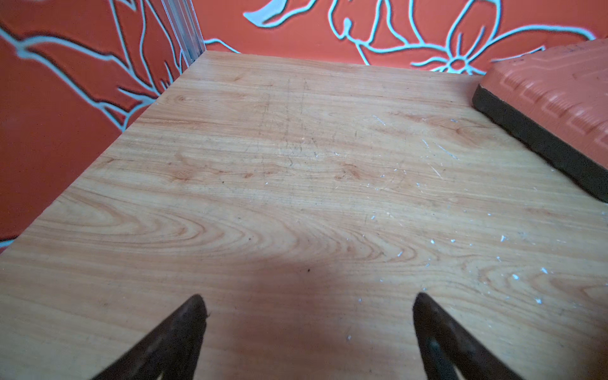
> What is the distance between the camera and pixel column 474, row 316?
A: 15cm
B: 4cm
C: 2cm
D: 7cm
A
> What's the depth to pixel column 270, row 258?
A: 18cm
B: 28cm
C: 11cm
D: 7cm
A
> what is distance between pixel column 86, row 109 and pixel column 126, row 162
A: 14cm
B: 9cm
B
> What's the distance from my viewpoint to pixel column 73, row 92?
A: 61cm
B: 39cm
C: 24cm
C
